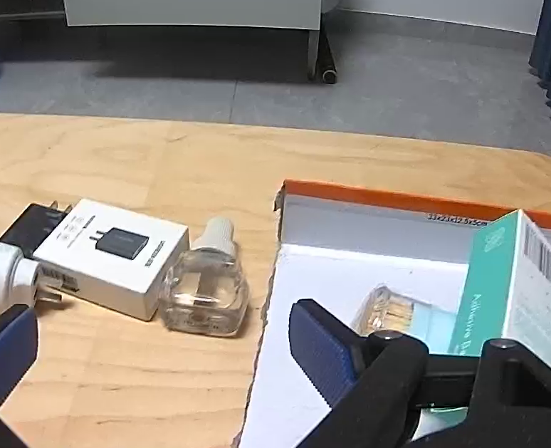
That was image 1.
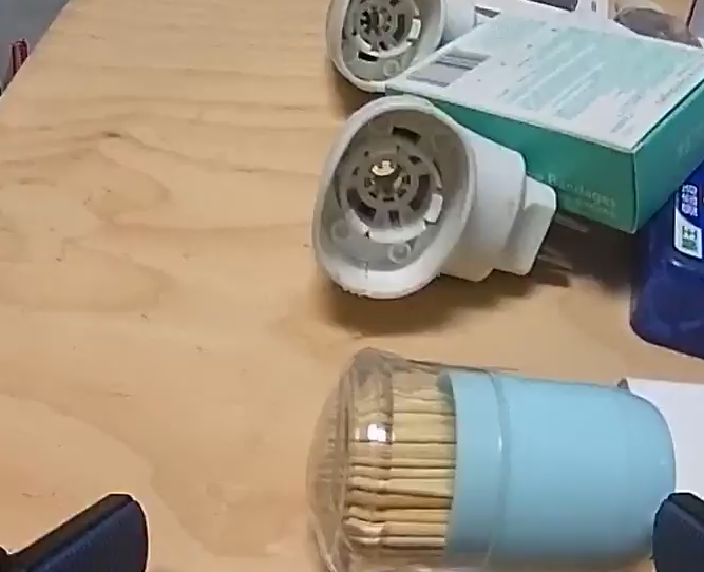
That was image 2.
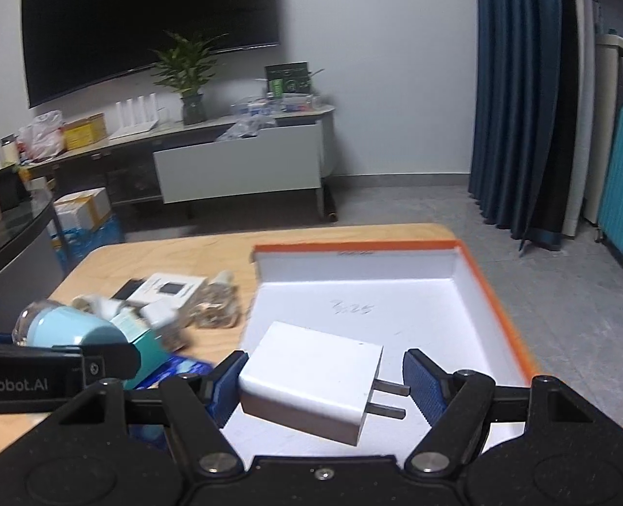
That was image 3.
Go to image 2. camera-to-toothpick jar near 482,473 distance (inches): 5
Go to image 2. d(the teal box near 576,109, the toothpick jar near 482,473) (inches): 5
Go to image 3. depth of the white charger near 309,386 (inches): 4
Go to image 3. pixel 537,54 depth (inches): 35
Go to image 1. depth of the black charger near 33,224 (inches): 12
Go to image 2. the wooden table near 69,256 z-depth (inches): 9
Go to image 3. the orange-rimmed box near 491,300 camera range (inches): 11
